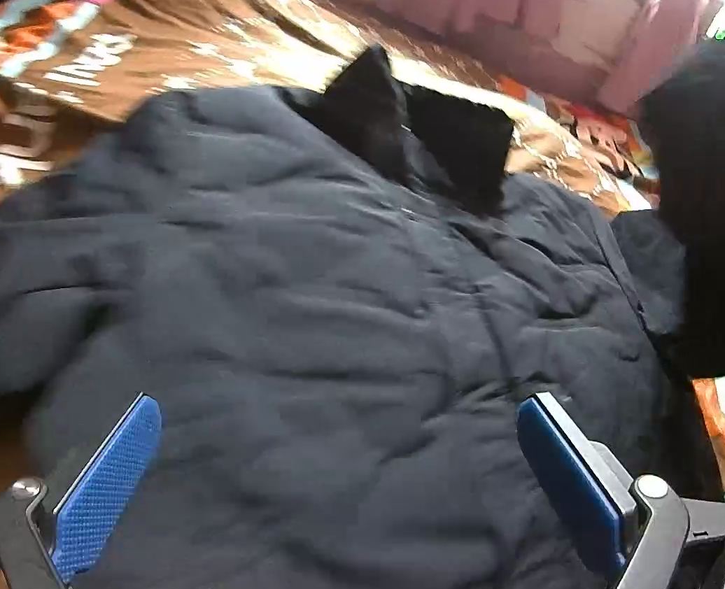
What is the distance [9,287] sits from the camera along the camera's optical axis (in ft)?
0.536

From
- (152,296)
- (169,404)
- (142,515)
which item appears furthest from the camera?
(152,296)

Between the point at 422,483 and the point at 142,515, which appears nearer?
the point at 142,515

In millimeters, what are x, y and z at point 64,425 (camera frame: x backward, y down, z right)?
(-148, 58, -126)

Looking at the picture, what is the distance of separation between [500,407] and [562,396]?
67 millimetres

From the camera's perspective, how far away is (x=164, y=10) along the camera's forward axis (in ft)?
1.858

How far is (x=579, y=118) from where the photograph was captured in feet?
3.499

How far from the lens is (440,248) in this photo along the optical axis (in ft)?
1.206

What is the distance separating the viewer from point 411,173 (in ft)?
1.391

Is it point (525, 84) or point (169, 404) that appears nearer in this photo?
point (169, 404)

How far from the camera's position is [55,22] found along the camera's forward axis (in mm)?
443

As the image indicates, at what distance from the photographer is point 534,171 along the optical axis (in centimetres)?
55.3

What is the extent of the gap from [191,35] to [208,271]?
0.523 metres

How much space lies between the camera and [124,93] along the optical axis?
1.239 feet

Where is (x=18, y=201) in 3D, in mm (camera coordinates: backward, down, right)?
(-253, -70, -267)

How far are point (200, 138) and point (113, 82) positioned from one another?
233mm

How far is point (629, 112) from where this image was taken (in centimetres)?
116.2

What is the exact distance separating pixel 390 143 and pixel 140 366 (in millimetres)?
311

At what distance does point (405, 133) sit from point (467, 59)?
28.75 inches

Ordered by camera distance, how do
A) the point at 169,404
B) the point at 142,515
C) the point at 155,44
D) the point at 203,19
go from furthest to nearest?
1. the point at 203,19
2. the point at 155,44
3. the point at 169,404
4. the point at 142,515

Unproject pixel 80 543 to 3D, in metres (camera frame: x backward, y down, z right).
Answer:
(-0.063, 0.052, -0.056)

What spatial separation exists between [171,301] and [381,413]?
12.9cm

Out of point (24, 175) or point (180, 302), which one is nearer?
point (180, 302)
